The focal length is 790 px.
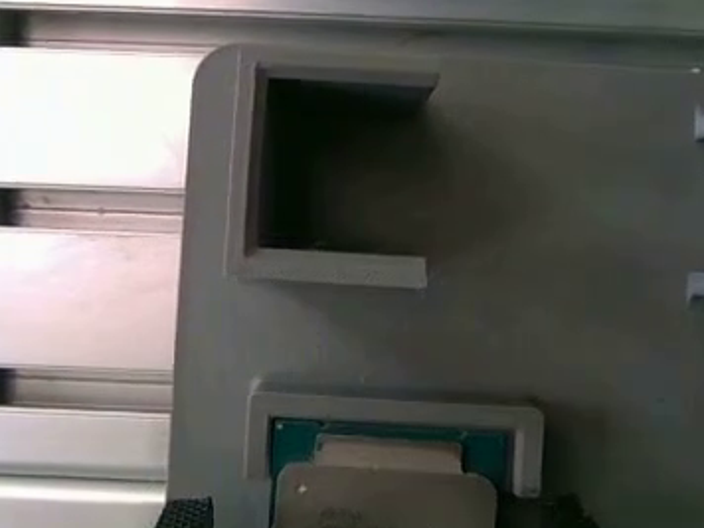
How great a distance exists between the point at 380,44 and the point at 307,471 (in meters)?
0.092

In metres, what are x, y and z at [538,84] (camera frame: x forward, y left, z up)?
(0.166, -0.040, 0.038)

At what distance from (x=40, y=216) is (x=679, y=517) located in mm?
153

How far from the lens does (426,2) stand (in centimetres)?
17.1

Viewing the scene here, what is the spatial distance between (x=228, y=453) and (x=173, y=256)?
4.4cm

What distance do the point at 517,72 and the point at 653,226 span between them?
4.4 centimetres

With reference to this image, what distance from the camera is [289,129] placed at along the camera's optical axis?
0.162 m

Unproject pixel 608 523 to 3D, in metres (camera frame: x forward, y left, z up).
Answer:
(0.169, -0.054, -0.054)

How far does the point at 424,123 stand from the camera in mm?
165

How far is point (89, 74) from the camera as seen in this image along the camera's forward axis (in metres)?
0.169

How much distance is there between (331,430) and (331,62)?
0.234 feet

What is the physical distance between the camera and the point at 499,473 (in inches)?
6.21

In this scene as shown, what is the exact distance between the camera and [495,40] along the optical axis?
172 mm

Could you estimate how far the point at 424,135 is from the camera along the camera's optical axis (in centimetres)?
16.5

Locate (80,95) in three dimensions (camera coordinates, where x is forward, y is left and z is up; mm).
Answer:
(169, 60, 37)

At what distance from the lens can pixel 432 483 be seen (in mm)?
155

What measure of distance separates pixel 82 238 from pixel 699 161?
0.440 feet

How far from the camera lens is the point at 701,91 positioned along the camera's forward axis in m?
0.167
